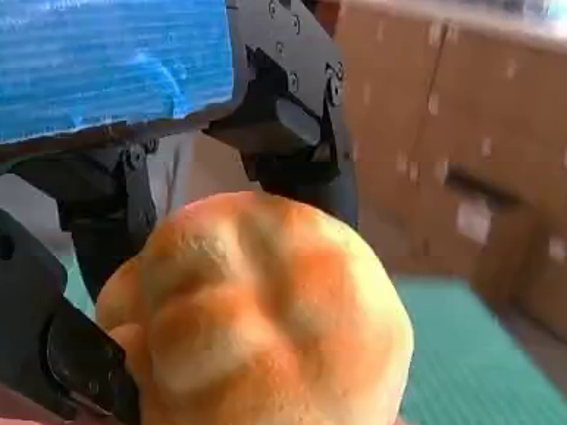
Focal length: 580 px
the point at [422, 211] camera distance:
6.6 feet
distance camera to the point at [404, 181]:
7.7 feet
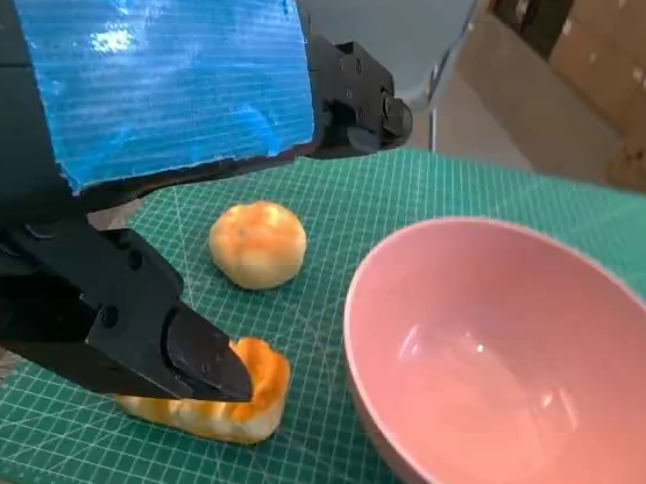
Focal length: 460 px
the round bun at pixel [257, 246] camera distance:
1.1 feet
distance camera to the striped loaf at pixel [254, 411]:
0.9 feet
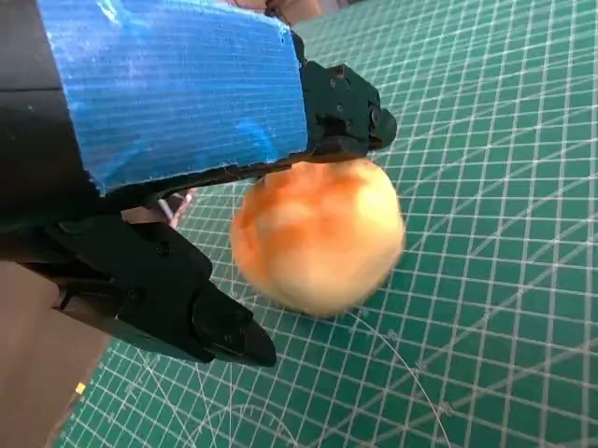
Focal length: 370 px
the round bread at pixel [319, 237] camera distance:
0.4 feet
distance camera to the point at [448, 117]:
0.6 feet
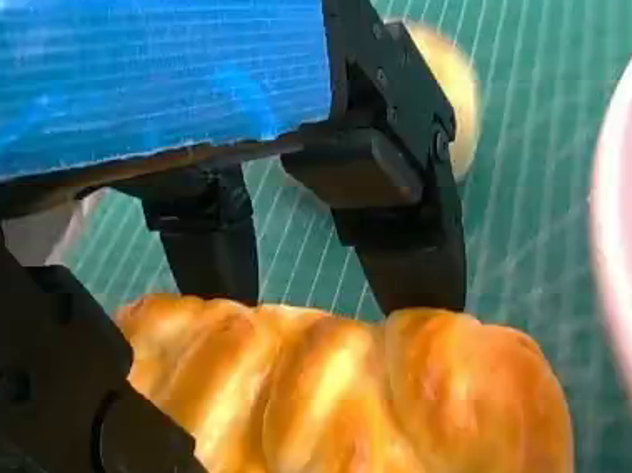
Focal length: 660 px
the point at [285, 415] camera distance:
0.4 feet
distance camera to the twisted bread at pixel [366, 447]:
0.4 feet
